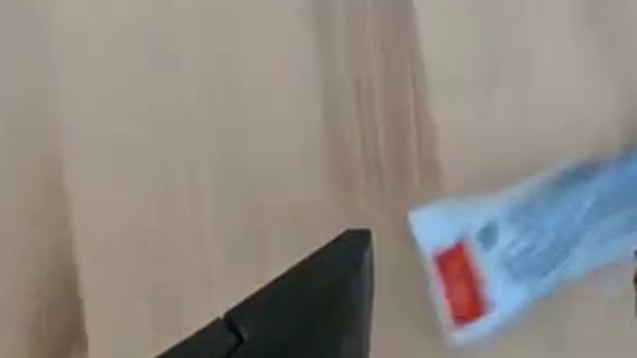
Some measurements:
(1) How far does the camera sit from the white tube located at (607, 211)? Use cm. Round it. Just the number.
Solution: 17
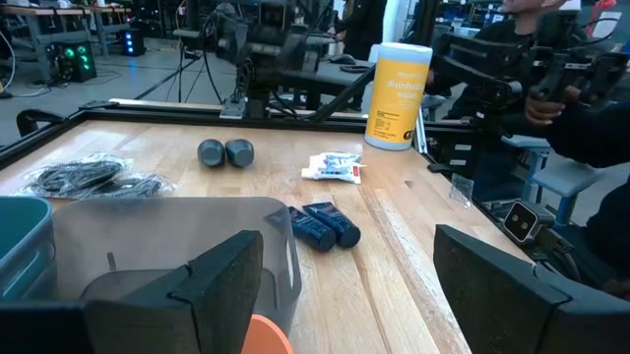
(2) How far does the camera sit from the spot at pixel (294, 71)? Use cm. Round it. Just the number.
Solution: 55
